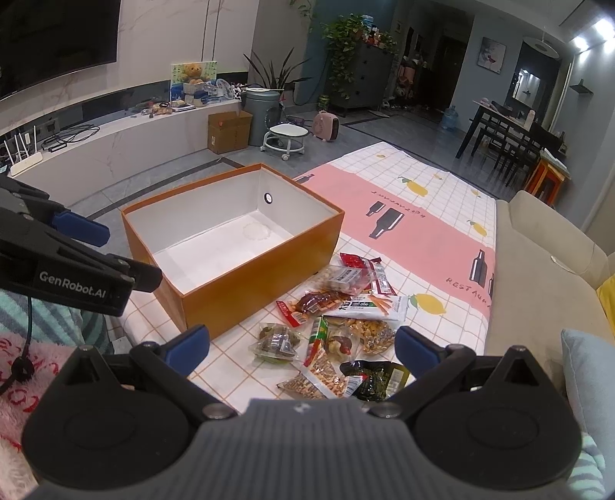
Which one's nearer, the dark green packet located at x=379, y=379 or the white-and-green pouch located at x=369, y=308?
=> dark green packet
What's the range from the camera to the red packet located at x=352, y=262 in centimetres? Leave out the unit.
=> 51.3
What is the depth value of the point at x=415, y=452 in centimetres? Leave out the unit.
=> 4.1
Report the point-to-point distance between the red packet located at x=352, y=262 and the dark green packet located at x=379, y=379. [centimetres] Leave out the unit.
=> 22.5
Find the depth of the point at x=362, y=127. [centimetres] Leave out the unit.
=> 278.6
